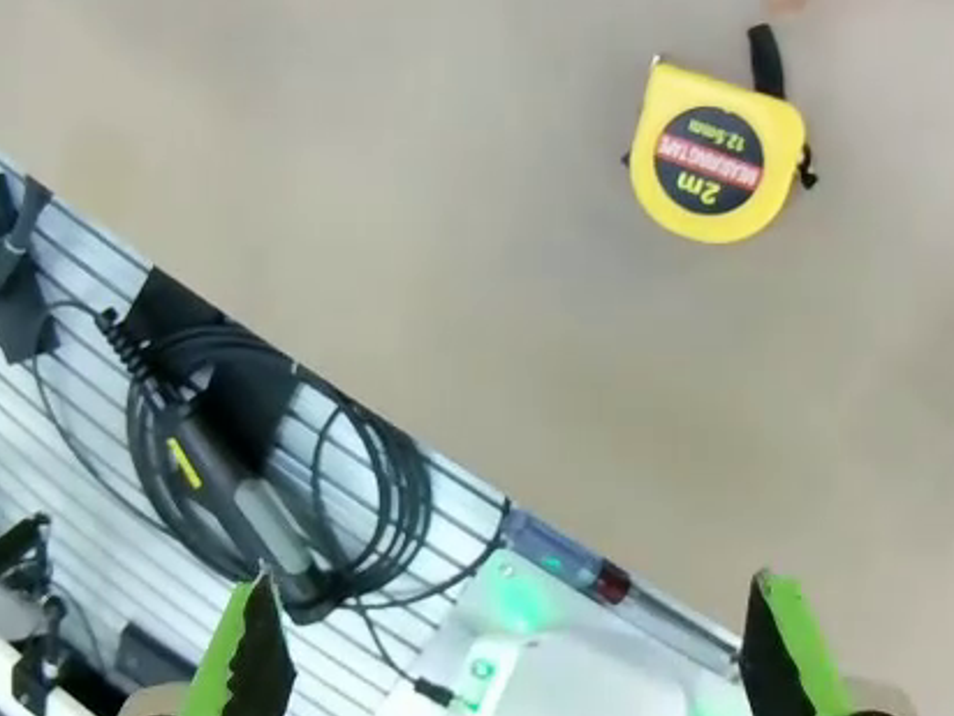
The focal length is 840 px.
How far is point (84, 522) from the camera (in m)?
0.663
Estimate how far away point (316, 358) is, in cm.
37.9
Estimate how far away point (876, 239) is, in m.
0.300
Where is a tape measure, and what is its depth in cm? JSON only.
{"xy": [718, 154], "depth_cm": 28.6}
